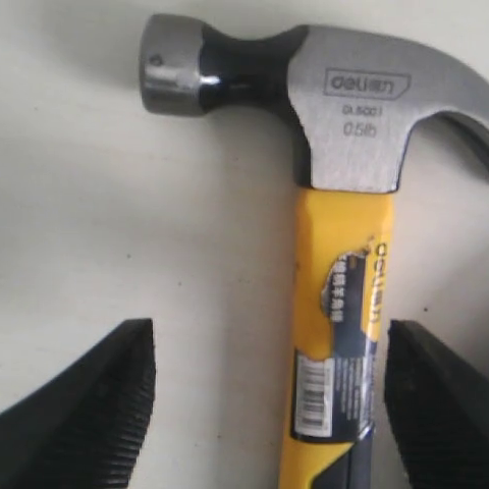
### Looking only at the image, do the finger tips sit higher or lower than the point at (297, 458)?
higher

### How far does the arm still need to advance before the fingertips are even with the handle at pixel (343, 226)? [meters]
about 0.017 m

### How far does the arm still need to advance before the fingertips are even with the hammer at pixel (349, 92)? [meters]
about 0.018 m

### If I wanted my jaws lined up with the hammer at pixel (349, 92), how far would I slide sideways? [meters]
right 0.017 m

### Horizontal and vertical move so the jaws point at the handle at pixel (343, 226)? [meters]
right 0.017 m / up 0.026 m

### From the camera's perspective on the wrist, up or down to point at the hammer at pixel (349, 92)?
up

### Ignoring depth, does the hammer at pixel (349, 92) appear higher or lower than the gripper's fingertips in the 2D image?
higher

